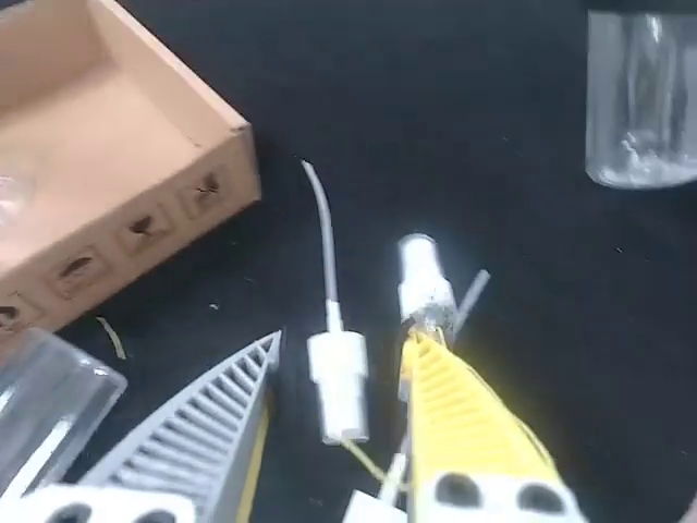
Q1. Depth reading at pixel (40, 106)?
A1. Around 31.0cm.

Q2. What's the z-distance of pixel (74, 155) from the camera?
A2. Around 29.7cm.

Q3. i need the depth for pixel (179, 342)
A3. Around 23.1cm.

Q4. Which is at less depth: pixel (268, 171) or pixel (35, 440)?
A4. Pixel (35, 440).

